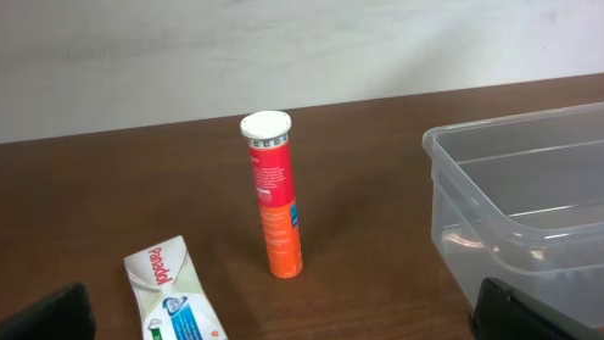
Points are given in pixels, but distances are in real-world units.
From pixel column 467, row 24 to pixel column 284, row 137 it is 18.0 in.
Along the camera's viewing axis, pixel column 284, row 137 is 10.4 in out.
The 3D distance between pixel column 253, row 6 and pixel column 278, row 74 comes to 4.2 in.
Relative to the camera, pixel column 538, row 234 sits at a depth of 8.3 in.
